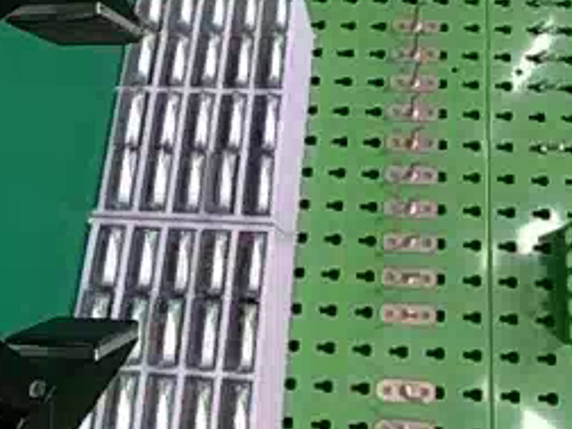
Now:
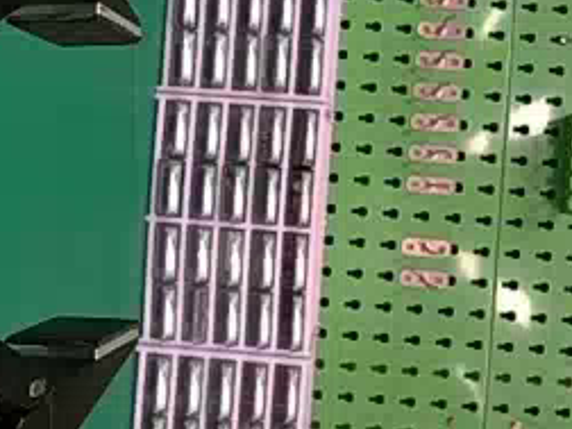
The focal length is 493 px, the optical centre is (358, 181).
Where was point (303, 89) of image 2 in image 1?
[250, 209]
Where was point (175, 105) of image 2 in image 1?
[109, 230]
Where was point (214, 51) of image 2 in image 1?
[156, 170]
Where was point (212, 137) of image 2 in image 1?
[146, 264]
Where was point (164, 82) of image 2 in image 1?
[100, 204]
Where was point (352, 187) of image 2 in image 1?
[318, 318]
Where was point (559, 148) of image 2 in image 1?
[553, 267]
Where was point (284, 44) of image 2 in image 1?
[231, 161]
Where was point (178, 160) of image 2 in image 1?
[106, 291]
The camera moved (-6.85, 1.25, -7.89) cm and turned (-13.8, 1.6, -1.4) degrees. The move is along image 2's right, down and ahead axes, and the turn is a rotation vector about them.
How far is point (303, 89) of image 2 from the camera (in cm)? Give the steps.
Match in image 1: (250, 209)
Lens distortion: small
Corrected for the turn = (250, 209) rotated by (13.8, -1.6, 1.4) degrees = (234, 86)
Disparity in x = 234 - 303 = -69 px
Pixels from centre = 234 - 358 = -124 px
Depth = (focal length * move right - pixels from centre * move ahead) / disparity = (493 * (-6.85) - (-124) * (-7.89)) / (-69) = (-3377.05 - 978.36) / (-69) = -4355.41 / (-69) = 63.1 cm
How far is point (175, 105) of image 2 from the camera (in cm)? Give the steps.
Match in image 1: (109, 230)
Lens distortion: small
Corrected for the turn = (109, 230) rotated by (13.8, -1.6, 1.4) degrees = (90, 104)
Disparity in x = 90 - 175 = -85 px
Pixels from centre = 90 - 358 = -268 px
Depth = (focal length * move right - pixels from centre * move ahead) / disparity = (493 * (-6.85) - (-268) * (-7.89)) / (-85) = (-3377.05 - 2114.52) / (-85) = -5491.57 / (-85) = 64.6 cm
